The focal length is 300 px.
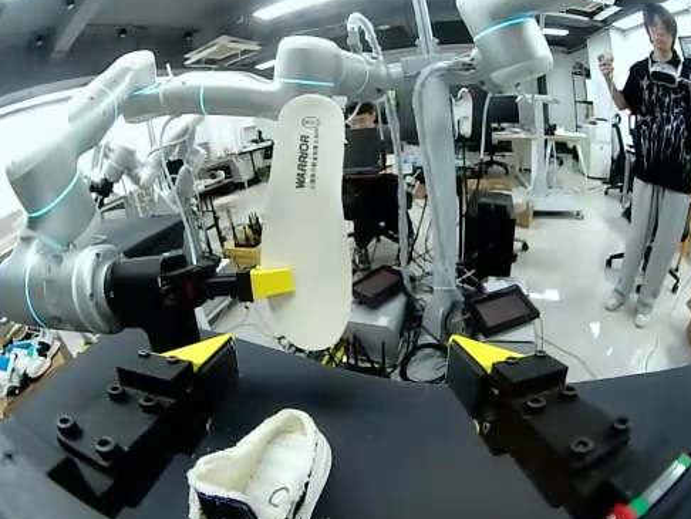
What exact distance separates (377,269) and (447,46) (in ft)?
16.106

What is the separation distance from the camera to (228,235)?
278.6 cm

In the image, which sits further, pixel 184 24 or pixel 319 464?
pixel 184 24

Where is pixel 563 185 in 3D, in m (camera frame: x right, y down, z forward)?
(3.128, -0.982, 3.372)

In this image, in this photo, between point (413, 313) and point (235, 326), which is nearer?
point (413, 313)

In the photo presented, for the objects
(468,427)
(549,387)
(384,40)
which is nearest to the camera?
(549,387)

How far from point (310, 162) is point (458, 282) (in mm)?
1078

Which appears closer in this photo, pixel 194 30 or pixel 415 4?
pixel 415 4

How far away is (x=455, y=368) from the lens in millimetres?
98

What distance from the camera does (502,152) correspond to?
424.9 cm

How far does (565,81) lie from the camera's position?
351.7cm

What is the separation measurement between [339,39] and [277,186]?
5.687 m

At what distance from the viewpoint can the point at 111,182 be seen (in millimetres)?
1037

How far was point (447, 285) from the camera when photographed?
1116mm

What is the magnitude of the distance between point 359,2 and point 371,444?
5.089 metres

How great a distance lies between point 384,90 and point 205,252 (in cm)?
171.3

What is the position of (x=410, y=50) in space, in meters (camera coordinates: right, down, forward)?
(1.178, -3.715, 4.344)

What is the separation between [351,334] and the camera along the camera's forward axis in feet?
3.919

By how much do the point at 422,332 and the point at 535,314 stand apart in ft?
1.637

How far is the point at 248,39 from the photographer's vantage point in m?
4.077

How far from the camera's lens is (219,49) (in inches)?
144.67

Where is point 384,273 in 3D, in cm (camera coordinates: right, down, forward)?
(18.2, 6.7, 140.0)

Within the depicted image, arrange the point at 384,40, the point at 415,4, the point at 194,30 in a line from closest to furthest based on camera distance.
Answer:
the point at 415,4 → the point at 194,30 → the point at 384,40
